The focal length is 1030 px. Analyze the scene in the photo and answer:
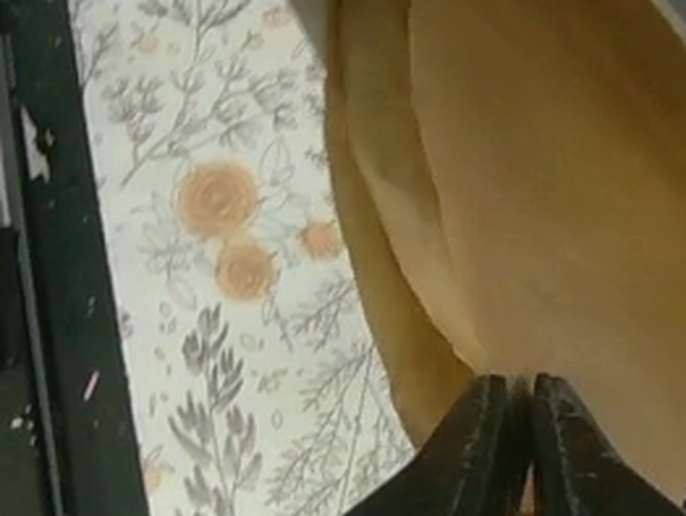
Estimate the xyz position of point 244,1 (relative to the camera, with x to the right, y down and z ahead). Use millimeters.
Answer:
(-50, -135, 559)

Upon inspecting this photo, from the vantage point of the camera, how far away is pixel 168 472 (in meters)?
0.475

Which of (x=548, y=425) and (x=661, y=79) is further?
(x=661, y=79)

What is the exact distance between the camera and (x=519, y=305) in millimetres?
161

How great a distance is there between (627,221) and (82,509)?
369mm

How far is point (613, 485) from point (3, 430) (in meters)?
0.432

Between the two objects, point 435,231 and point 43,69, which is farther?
point 43,69

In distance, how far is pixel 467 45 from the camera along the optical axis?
178 mm

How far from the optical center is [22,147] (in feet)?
1.804

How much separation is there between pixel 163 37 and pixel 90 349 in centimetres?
16.6

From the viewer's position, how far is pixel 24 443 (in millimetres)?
484

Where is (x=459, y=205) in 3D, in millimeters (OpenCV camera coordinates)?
(19, -9, 167)

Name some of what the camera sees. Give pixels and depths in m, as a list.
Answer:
- coffee filter (569, 205): 0.172 m

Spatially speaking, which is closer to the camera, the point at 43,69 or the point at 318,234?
the point at 318,234

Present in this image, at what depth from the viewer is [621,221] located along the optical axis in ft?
0.566

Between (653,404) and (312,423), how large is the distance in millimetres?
324

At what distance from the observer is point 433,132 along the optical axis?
171mm

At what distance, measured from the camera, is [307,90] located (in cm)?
53.7
